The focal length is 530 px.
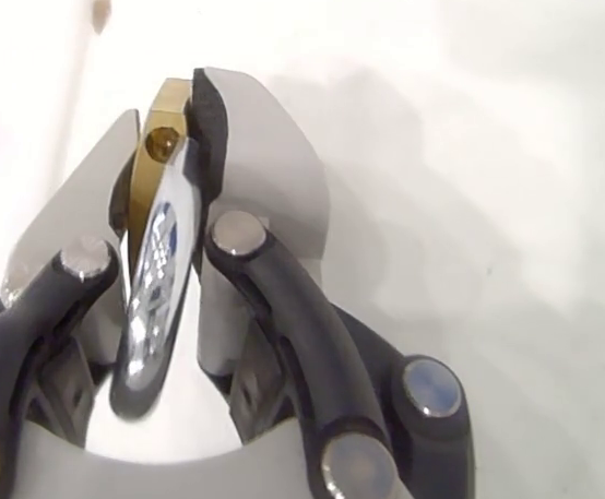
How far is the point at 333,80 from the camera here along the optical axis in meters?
0.131

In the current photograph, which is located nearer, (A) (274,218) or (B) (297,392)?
(B) (297,392)

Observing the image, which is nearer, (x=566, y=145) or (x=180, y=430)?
(x=566, y=145)

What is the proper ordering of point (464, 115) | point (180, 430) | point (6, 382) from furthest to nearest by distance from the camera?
point (180, 430) → point (464, 115) → point (6, 382)

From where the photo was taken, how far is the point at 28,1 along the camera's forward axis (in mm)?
185

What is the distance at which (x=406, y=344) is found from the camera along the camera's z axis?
0.450 feet

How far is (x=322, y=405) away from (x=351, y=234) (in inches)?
2.77

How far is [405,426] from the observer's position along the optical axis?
7.8 centimetres

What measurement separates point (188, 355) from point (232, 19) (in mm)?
105

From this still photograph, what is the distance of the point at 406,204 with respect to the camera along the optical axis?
0.425 ft

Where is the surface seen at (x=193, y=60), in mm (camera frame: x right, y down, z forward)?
(-32, -55, 150)

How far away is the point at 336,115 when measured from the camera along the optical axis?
13.3cm

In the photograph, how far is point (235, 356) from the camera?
0.311ft

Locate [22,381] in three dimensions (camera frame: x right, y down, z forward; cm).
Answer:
(-3.7, 1.8, 6.9)

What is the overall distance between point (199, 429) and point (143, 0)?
5.45 inches

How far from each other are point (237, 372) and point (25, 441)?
3.9 centimetres

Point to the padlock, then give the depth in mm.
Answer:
(156,156), 104 mm

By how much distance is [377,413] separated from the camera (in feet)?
0.245
